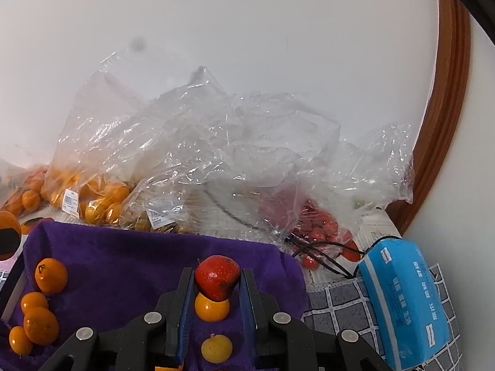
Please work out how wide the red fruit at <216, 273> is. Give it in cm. 2.1
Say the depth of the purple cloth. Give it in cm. 24.3
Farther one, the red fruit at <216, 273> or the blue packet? blue packet
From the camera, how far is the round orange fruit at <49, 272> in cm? 19.5
